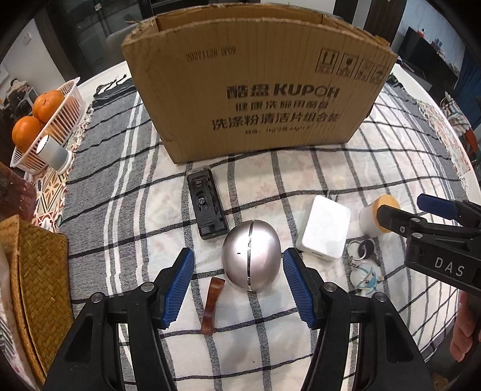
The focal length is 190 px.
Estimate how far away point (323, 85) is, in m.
0.121
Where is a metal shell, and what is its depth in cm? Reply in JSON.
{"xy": [251, 256], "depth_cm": 14.4}
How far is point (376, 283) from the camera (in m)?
0.138
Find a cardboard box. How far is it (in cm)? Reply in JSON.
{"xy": [255, 99], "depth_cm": 13.4}
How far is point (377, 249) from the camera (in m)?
0.168
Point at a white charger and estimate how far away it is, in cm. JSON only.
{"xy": [325, 231], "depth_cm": 15.6}
